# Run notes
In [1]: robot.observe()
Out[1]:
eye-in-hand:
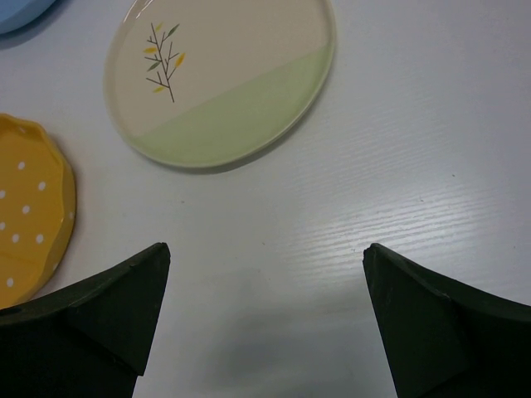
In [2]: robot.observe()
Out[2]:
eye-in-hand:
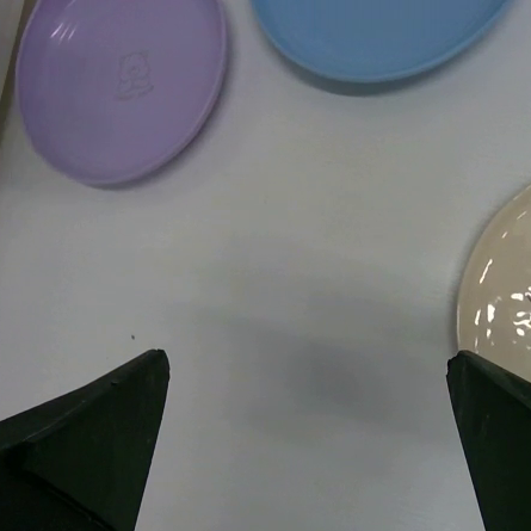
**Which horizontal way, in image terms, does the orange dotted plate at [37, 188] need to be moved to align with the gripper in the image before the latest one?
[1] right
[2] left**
1

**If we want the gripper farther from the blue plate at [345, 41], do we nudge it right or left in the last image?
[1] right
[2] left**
2

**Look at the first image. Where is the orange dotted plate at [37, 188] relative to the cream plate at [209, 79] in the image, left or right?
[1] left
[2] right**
1

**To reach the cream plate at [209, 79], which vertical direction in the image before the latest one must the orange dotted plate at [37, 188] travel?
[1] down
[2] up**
2

